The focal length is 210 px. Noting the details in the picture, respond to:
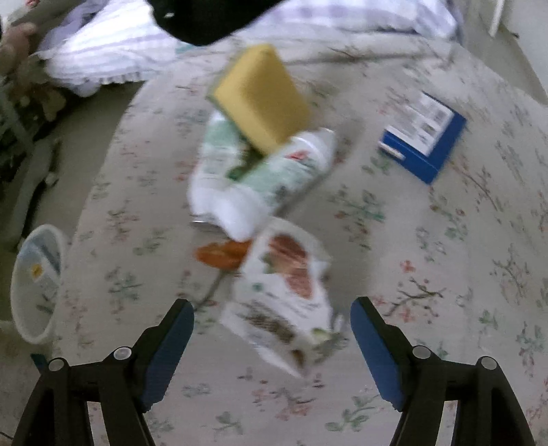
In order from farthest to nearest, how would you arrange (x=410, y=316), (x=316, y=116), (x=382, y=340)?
1. (x=316, y=116)
2. (x=410, y=316)
3. (x=382, y=340)

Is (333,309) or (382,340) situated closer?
(382,340)

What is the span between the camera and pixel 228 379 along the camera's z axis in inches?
5.16

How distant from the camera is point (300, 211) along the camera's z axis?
0.162m

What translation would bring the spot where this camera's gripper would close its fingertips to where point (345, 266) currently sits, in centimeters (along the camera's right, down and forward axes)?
(4.7, -1.0, 1.5)

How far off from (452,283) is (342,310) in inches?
3.44

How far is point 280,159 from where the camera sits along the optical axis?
143 mm

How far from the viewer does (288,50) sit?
0.196 meters

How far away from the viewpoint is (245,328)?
138 millimetres

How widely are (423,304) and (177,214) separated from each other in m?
0.203

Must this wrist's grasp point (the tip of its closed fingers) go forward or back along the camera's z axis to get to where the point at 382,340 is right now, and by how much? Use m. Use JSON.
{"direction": "back", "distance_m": 0.058}

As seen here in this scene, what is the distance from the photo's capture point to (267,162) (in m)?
0.145

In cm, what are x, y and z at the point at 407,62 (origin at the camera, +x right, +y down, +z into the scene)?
(15.7, -19.4, 17.7)

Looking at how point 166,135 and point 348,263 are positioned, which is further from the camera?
point 166,135

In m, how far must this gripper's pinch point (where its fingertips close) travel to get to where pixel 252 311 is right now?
0.025

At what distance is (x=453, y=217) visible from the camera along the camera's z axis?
5.36 inches

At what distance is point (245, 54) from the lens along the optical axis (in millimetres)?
120

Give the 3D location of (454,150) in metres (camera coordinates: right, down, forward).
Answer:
(0.170, -0.072, 0.152)

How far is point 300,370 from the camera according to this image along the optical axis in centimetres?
12.6

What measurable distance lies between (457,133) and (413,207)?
8.8 cm

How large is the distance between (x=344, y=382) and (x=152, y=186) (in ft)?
0.762

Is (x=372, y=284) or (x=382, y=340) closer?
(x=382, y=340)

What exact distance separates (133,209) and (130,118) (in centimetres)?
15.6

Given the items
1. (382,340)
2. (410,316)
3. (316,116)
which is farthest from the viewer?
(316,116)

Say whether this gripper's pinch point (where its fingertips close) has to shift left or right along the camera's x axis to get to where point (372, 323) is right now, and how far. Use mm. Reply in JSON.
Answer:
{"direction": "right", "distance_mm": 40}

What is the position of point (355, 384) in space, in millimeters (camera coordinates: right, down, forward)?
(54, 104, 116)

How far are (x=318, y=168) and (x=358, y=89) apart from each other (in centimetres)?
12.1
